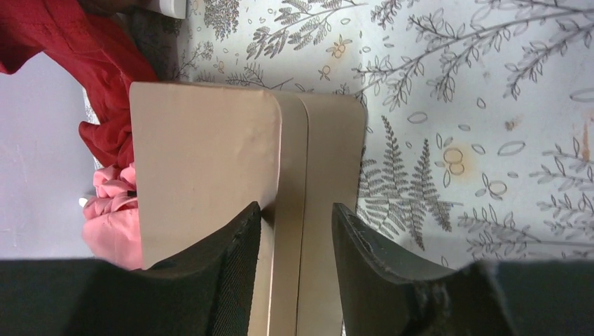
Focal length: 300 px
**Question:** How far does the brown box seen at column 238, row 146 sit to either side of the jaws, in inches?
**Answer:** 1.2 inches to the left.

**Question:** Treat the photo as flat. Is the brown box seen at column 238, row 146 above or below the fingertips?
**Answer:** Above.

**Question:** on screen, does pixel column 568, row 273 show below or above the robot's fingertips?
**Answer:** Below.

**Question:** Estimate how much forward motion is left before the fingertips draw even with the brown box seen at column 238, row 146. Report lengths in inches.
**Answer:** About 1.2 inches.

